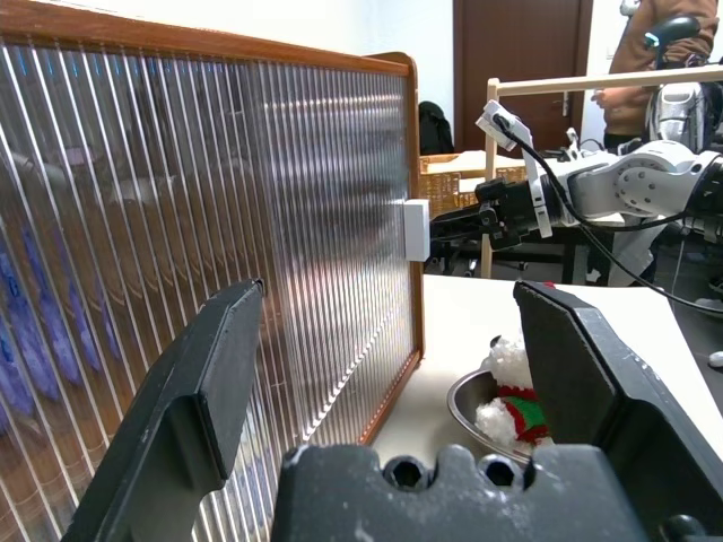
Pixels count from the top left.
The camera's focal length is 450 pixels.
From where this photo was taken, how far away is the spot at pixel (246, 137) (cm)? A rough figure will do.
23 centimeters, roughly.

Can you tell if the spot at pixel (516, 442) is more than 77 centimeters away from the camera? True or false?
false

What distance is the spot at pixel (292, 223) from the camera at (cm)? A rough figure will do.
I'd say 27 centimeters.

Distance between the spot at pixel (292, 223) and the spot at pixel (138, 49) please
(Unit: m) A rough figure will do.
About 0.12 meters, straight-line.

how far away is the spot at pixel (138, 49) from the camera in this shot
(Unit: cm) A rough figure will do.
The depth is 17 centimeters.

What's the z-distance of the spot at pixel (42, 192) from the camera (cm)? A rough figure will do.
It's 14 centimeters away.

